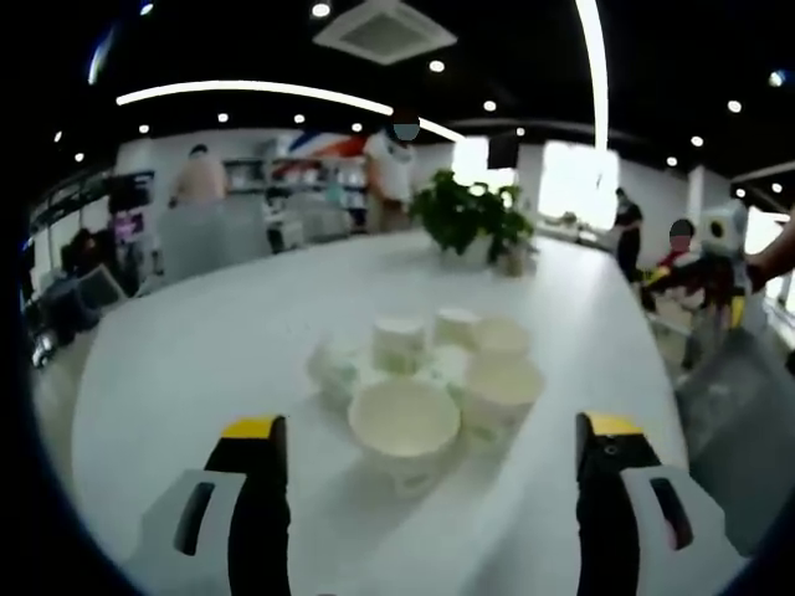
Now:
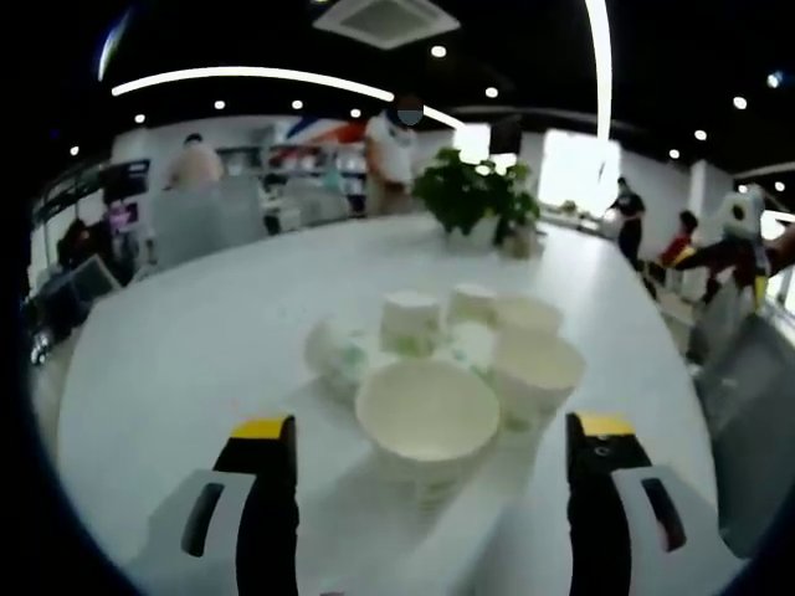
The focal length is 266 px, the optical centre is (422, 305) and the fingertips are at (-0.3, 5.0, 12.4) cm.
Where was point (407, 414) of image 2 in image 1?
[388, 422]
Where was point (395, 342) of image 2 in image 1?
[385, 361]
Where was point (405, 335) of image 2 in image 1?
[394, 356]
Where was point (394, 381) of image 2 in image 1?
[380, 397]
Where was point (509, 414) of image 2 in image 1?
[479, 425]
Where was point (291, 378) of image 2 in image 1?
[294, 390]
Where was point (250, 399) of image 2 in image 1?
[252, 409]
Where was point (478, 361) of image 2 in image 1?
[453, 380]
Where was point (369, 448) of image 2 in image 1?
[361, 455]
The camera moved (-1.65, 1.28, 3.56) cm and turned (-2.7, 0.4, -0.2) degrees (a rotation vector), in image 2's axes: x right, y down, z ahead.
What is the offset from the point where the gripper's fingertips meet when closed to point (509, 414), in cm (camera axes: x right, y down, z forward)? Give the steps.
In image 1: (479, 425)
Lens distortion: too large to triangulate
Depth ≈ 16.6 cm
Right of the camera ≈ 6.1 cm
Down from the camera ≈ 7.5 cm
Offset = (right, down, depth) − fingertips = (6.1, 7.5, 16.6) − (-0.3, 5.0, 12.4) = (6.4, 2.5, 4.2) cm
Between the fingers? no
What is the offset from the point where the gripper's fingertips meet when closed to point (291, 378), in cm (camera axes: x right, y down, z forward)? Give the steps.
In image 1: (294, 390)
Lens distortion: too large to triangulate
Depth ≈ 25.1 cm
Right of the camera ≈ -14.0 cm
Down from the camera ≈ 7.8 cm
Offset = (right, down, depth) − fingertips = (-14.0, 7.8, 25.1) − (-0.3, 5.0, 12.4) = (-13.7, 2.8, 12.7) cm
Between the fingers? no
